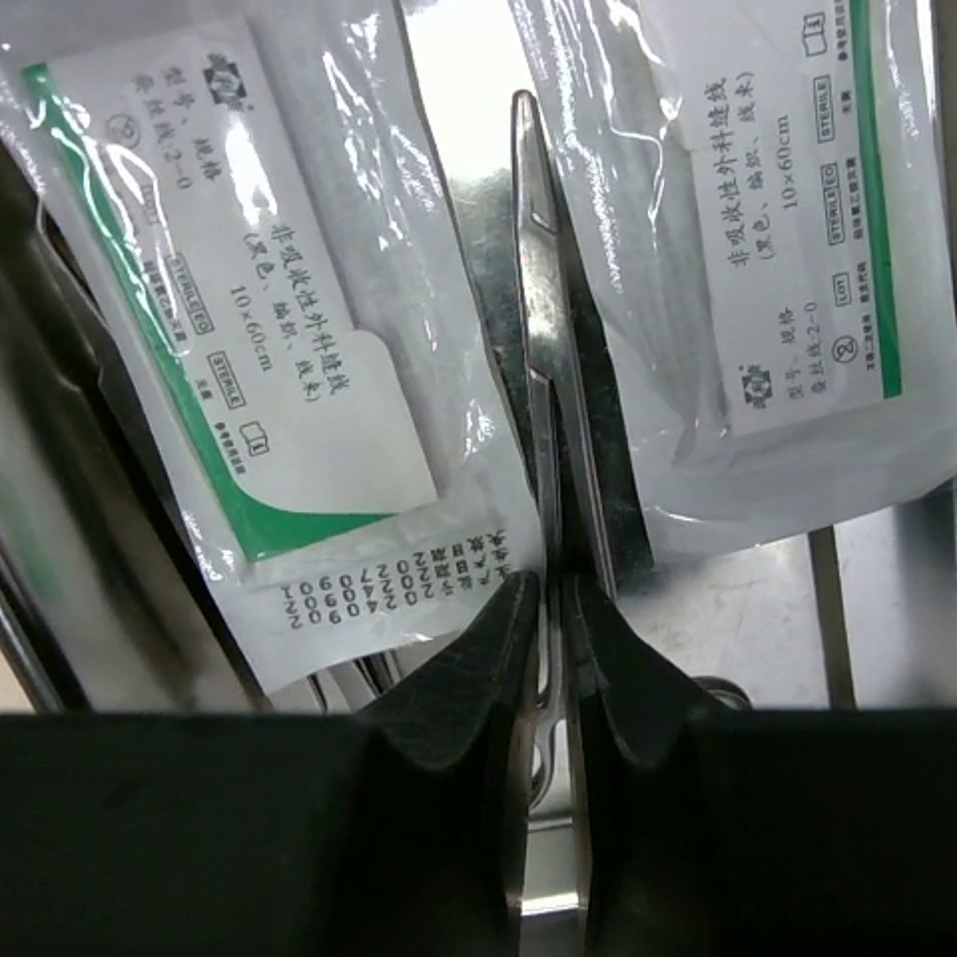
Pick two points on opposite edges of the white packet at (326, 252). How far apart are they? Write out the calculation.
Real size ≈ 5.8 cm
Edges: (121, 351), (443, 197)
Size in the image = √((443 − 121)² + (351 − 197)²) = 357 px
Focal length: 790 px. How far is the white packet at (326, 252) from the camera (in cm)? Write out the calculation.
Distance from the camera = focal length × real size / size in the image = 790 × 5.8 / 357 = 12.8 cm
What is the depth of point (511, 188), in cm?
12.3
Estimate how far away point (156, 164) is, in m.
0.12
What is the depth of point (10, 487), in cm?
11.8
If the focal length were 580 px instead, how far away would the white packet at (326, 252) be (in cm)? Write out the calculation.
Distance from the camera = focal length × real size / size in the image = 580 × 5.8 / 357 = 9.4 cm
